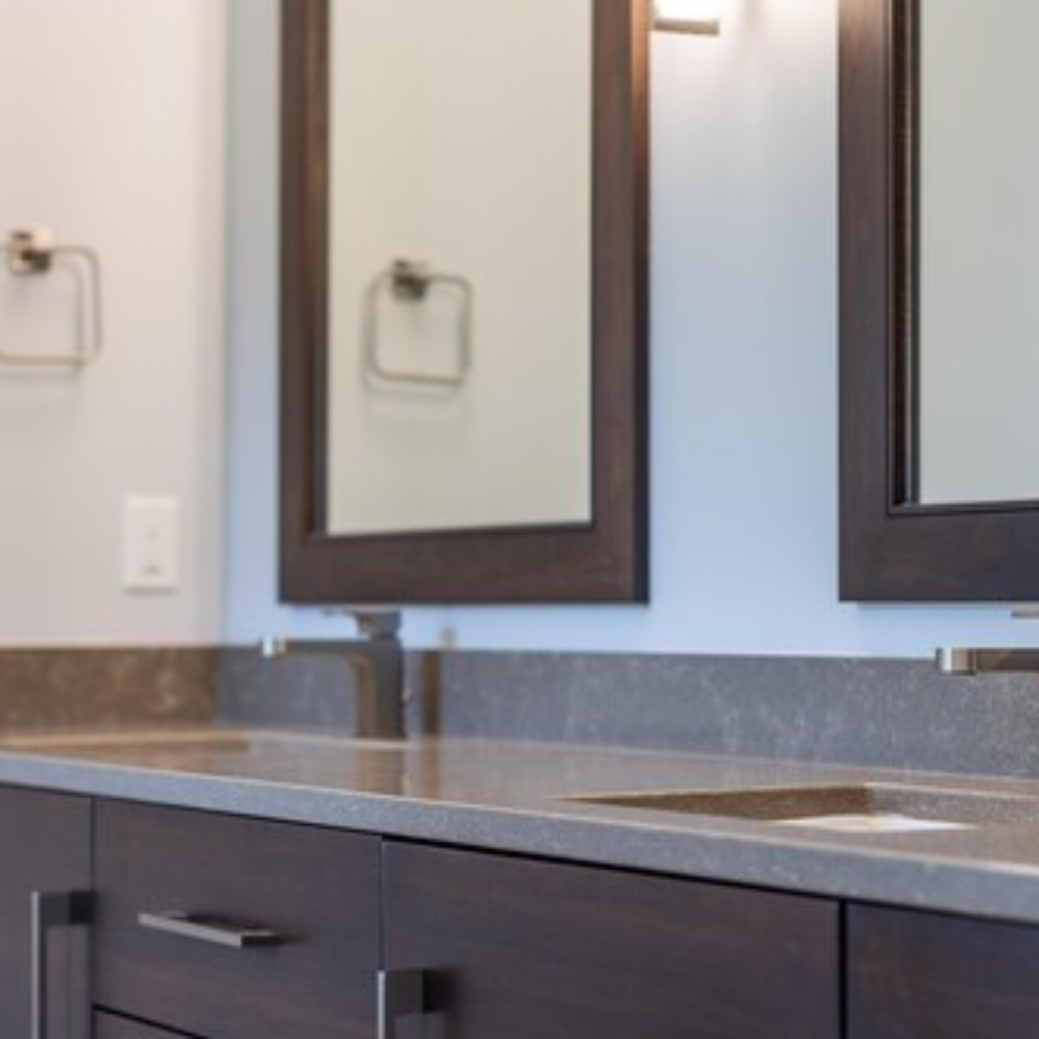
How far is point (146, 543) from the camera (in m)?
3.191
